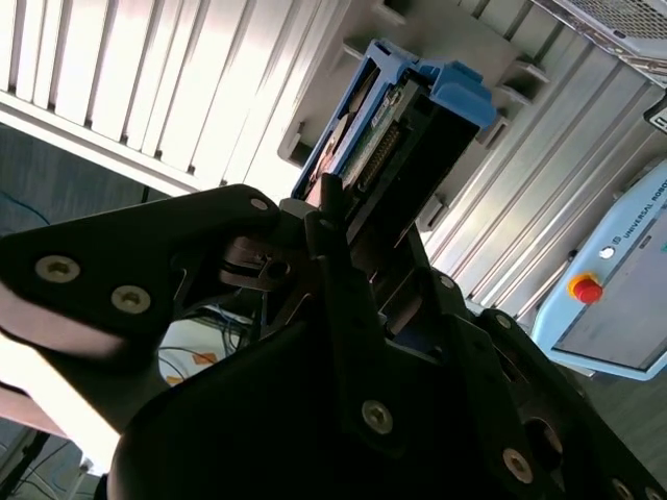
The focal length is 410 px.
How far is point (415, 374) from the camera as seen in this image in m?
0.085

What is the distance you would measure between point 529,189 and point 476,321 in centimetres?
41.8

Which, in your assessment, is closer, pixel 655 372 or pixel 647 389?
pixel 655 372

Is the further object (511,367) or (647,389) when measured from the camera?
(647,389)

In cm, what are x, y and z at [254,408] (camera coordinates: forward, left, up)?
(6.5, 1.2, -2.6)

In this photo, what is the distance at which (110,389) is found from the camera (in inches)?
2.61

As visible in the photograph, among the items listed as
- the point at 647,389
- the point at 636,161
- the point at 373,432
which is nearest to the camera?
the point at 373,432

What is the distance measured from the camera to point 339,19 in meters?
0.399

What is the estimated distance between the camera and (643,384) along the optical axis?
1.873 meters

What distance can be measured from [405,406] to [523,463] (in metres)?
0.022

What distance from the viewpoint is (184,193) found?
1.616 feet

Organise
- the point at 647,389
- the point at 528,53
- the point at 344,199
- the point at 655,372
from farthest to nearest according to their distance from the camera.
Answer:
the point at 647,389 > the point at 655,372 > the point at 528,53 > the point at 344,199

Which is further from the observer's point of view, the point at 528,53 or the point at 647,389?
the point at 647,389

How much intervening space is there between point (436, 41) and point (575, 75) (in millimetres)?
152

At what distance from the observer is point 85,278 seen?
0.069 meters

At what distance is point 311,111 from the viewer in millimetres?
436

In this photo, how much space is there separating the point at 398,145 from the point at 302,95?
331 mm

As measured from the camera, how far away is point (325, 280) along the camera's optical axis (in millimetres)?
91

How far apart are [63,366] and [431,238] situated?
0.484 meters

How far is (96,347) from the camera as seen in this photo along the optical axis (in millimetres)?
66

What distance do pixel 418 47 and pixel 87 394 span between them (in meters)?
0.424

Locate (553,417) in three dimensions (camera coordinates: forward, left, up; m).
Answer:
(0.097, -0.053, -0.040)

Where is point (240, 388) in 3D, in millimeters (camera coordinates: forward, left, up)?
(67, 15, -23)
